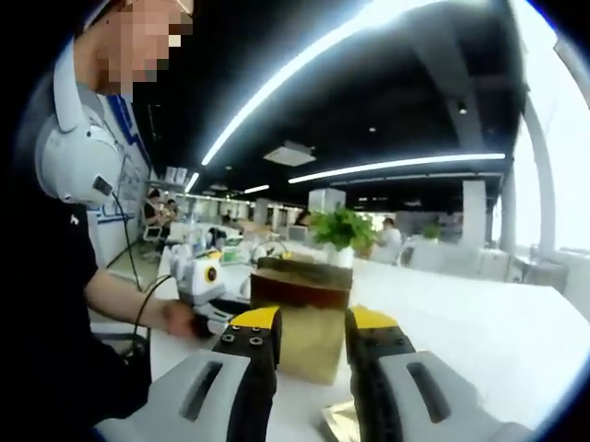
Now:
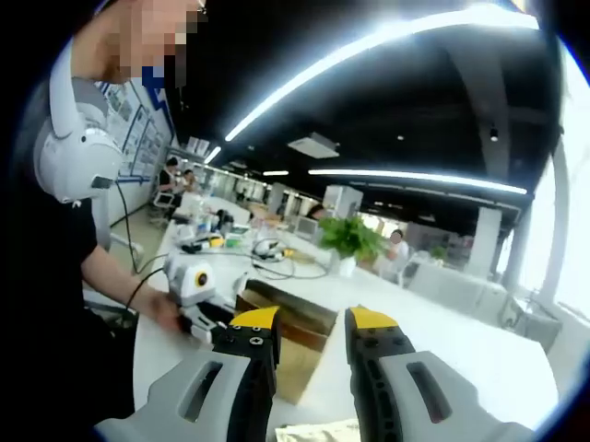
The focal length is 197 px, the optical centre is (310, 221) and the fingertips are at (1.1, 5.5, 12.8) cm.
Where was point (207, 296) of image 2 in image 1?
[218, 294]
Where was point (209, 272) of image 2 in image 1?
[217, 266]
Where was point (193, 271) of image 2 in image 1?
[201, 266]
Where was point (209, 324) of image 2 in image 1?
[226, 316]
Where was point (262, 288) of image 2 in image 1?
[279, 263]
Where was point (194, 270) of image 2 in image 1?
[203, 265]
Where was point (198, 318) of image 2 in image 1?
[214, 312]
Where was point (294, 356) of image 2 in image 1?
[319, 333]
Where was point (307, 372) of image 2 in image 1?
[333, 350]
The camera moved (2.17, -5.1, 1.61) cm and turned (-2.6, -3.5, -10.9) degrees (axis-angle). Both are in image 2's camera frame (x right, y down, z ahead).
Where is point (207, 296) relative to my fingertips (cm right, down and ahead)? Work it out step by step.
In image 1: (218, 294)
Lens distortion: too large to triangulate
Estimated depth ≈ 28.1 cm
Right of the camera ≈ -17.4 cm
Down from the camera ≈ 12.8 cm
From the fingertips = (right, down, depth) − fingertips = (-17.4, 12.8, 28.1) − (1.1, 5.5, 12.8) = (-18.5, 7.3, 15.3) cm
Would closing now pinch that exact spot? no
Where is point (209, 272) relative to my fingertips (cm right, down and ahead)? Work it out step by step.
In image 1: (217, 266)
Lens distortion: too large to triangulate
Estimated depth ≈ 28.3 cm
Right of the camera ≈ -16.5 cm
Down from the camera ≈ 8.3 cm
From the fingertips = (right, down, depth) − fingertips = (-16.5, 8.3, 28.3) − (1.1, 5.5, 12.8) = (-17.6, 2.8, 15.5) cm
Would closing now pinch that exact spot? no
